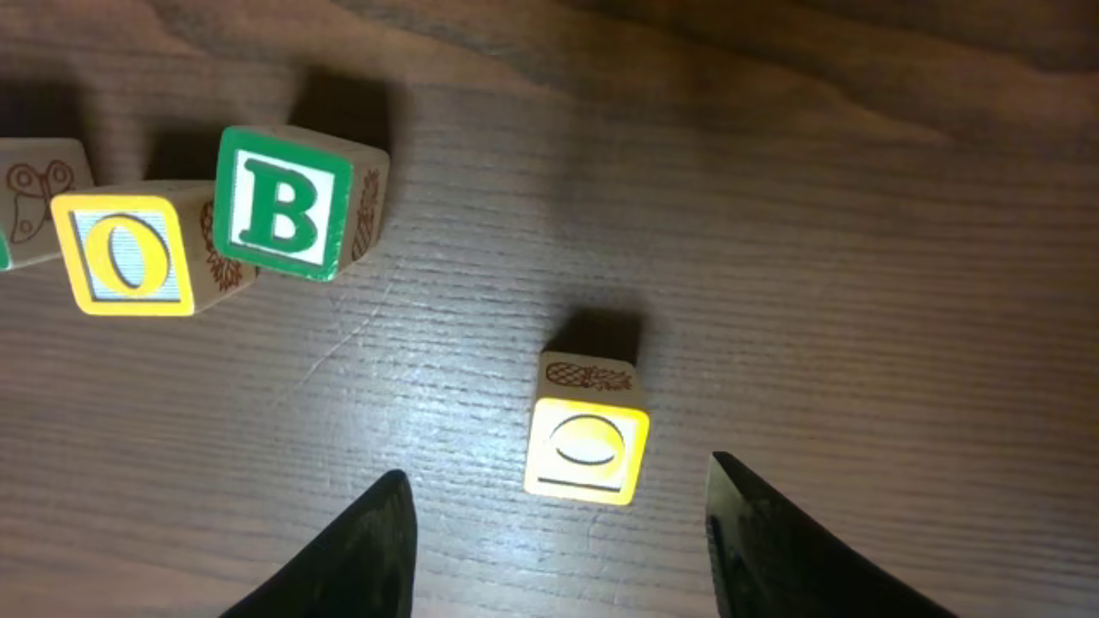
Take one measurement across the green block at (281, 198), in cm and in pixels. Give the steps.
Physical size ≈ 3.8 cm
Endpoints: (217, 184), (378, 219)
Apparent size = √((378 - 217)² + (219 - 184)²) = 165 px
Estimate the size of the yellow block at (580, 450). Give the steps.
Physical size ≈ 3.0 cm
Endpoints: (529, 443), (641, 459)
Apparent size = √((641 - 529)² + (459 - 443)²) = 113 px
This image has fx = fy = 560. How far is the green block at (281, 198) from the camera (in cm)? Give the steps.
Distance from the camera = focal length × physical size / apparent size = 560 × 3.8 / 165 = 12.9 cm
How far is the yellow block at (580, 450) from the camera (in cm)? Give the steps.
Distance from the camera = focal length × physical size / apparent size = 560 × 3.0 / 113 = 14.9 cm
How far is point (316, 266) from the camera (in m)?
0.13
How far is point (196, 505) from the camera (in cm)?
19.1
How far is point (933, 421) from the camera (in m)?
0.17
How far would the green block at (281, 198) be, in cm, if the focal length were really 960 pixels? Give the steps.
Distance from the camera = focal length × physical size / apparent size = 960 × 3.8 / 165 = 22.1 cm
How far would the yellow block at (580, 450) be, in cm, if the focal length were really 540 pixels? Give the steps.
Distance from the camera = focal length × physical size / apparent size = 540 × 3.0 / 113 = 14.3 cm
